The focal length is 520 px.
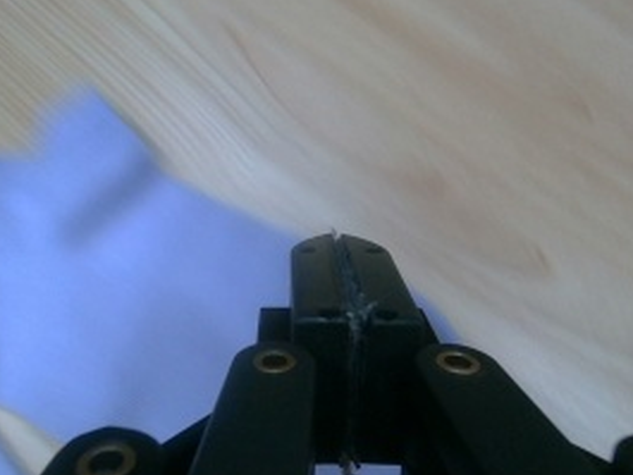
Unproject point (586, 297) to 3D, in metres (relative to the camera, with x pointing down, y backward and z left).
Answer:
(0.019, -0.169, -0.086)

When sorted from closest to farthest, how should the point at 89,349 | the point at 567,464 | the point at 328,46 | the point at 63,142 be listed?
the point at 567,464 < the point at 89,349 < the point at 63,142 < the point at 328,46

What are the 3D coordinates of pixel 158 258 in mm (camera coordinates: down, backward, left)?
(7, -155, 48)

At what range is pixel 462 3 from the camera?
0.211m

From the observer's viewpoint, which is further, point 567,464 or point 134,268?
point 134,268

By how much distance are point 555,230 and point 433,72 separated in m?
0.071

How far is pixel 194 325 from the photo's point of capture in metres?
0.149

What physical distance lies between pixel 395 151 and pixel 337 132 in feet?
0.068

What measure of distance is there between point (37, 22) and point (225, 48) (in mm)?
68

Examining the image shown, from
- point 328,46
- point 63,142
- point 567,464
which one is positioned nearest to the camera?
point 567,464

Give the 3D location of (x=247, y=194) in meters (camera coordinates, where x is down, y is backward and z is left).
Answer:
(-0.014, -0.167, 0.023)

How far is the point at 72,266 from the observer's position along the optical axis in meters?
0.151

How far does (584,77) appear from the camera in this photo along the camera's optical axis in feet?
0.670

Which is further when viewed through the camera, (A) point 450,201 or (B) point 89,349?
(A) point 450,201

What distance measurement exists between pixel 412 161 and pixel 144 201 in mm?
90

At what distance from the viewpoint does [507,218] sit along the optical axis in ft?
0.579

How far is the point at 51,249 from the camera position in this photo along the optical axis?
0.497ft

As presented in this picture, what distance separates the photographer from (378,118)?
0.607ft

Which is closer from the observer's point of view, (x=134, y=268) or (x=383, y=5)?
(x=134, y=268)

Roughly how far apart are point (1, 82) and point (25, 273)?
7.1 centimetres

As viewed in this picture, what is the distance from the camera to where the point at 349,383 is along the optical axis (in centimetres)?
7.8

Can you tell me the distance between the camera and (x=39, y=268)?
0.149m

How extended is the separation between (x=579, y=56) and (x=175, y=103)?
0.505 ft
